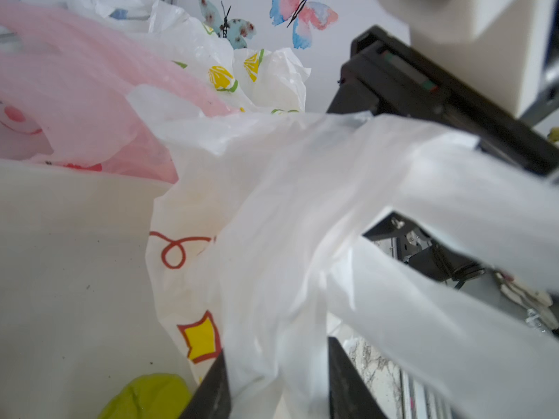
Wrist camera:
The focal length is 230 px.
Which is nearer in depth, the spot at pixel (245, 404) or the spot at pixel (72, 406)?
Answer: the spot at pixel (245, 404)
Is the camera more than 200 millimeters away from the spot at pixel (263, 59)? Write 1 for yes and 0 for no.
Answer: 1
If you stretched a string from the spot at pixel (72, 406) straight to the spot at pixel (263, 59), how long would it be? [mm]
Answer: about 495 millimeters
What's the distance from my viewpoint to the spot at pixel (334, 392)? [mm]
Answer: about 71 millimeters
